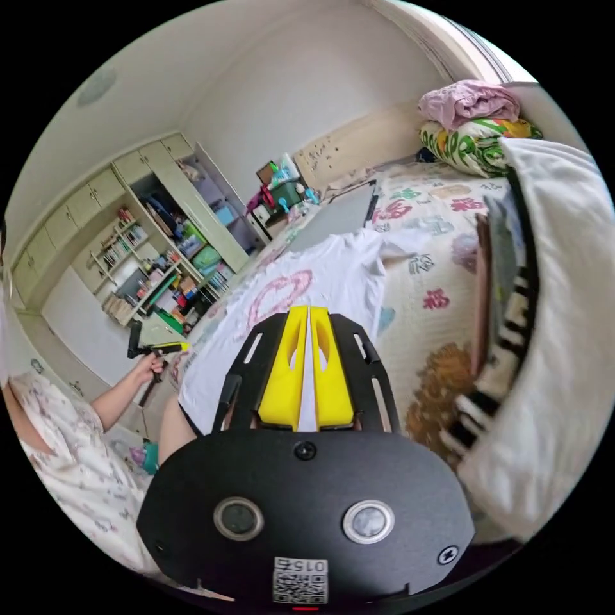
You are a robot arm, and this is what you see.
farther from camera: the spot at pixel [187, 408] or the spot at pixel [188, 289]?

The spot at pixel [188, 289]

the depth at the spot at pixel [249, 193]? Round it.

3.1 meters

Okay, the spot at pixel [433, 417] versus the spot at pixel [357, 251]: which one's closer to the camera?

The spot at pixel [433, 417]

